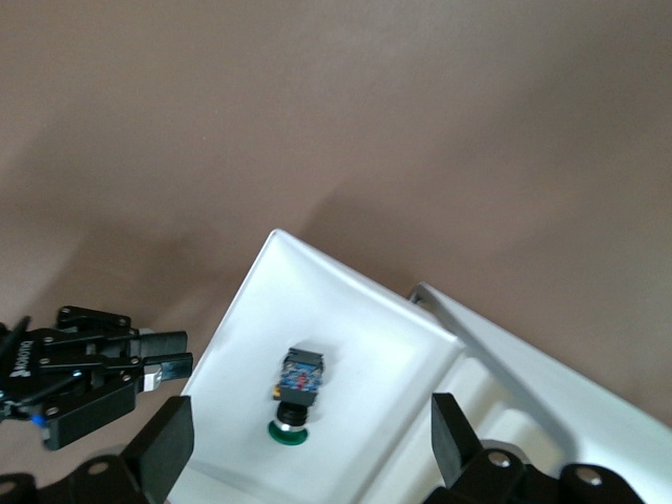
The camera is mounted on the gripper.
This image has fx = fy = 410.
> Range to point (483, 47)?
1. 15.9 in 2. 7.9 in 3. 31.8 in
1. 15.9 in
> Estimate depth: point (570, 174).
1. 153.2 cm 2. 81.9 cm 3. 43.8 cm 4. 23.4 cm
3. 43.8 cm
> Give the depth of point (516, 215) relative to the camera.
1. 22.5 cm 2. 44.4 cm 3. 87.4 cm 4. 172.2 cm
2. 44.4 cm
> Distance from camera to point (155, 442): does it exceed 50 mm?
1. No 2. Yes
2. Yes
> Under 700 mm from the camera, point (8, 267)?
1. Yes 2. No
1. Yes
